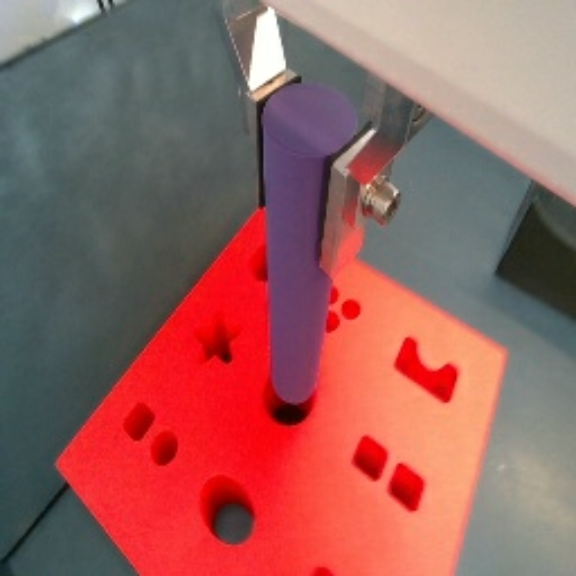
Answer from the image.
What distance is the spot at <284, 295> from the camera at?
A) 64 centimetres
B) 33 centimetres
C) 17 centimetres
C)

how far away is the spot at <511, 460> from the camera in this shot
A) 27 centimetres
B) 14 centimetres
A)

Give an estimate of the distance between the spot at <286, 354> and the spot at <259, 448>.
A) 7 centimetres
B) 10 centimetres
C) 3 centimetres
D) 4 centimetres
A)

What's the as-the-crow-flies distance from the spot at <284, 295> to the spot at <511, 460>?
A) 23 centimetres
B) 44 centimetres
A)

